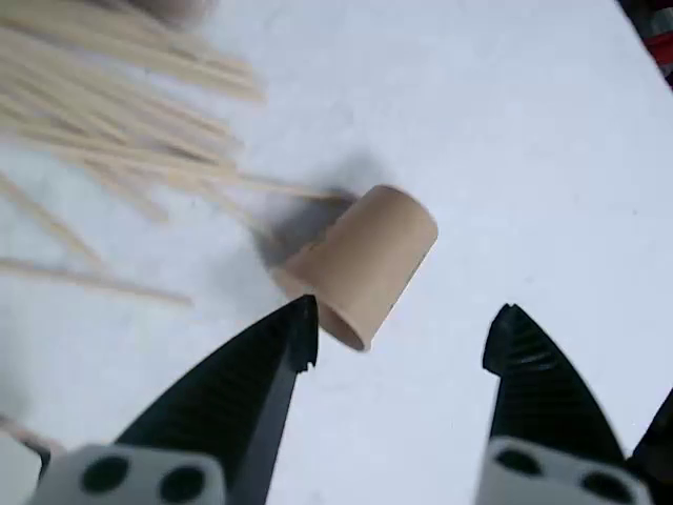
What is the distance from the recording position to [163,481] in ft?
0.24

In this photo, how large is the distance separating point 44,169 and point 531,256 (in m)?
0.34

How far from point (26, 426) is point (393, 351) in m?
0.22

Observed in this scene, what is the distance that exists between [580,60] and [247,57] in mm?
269

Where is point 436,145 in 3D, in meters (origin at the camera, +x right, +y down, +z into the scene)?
(0.065, -0.076, 0.336)

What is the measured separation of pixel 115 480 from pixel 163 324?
0.707 feet

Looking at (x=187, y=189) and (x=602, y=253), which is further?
(x=602, y=253)

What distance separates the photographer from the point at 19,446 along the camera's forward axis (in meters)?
0.25

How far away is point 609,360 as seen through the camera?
431mm

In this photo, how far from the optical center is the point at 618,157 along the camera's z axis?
0.41 metres

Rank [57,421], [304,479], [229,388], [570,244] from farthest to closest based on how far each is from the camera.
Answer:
[570,244] → [304,479] → [57,421] → [229,388]

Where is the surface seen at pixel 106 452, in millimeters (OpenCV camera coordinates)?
(-39, 32, 77)

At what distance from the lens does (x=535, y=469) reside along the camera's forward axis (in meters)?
0.07

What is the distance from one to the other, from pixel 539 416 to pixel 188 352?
0.772ft

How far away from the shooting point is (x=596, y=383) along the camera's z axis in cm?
42.8

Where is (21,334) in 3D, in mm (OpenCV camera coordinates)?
(-169, 42, 247)

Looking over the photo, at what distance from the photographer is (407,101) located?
32.4cm

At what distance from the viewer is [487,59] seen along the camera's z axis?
1.135ft

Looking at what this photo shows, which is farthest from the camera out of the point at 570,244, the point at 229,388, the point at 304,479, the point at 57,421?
the point at 570,244

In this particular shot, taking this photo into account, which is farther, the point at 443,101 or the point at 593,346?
the point at 593,346

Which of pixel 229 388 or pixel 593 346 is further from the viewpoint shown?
pixel 593 346

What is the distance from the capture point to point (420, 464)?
0.36 meters

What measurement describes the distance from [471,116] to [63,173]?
0.865 ft
